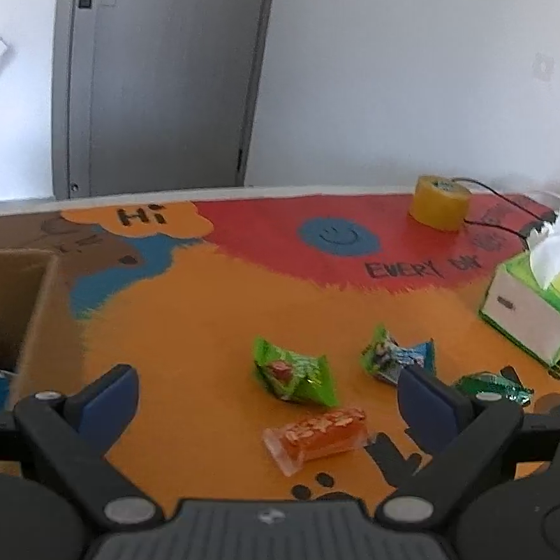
Query: Is the green packet at (294,372) too wide for gripper fingers that max out at 8 cm?
Options: No | Yes
Result: No
Query: what's the camera-frame offset from the orange packet at (319,436) to the green packet at (294,372) (left/right, up/down, forward/back)?
Options: 1.3 cm left; 2.9 cm down; 3.9 cm forward | 1.3 cm left; 2.9 cm up; 3.9 cm forward
Result: 1.3 cm left; 2.9 cm up; 3.9 cm forward
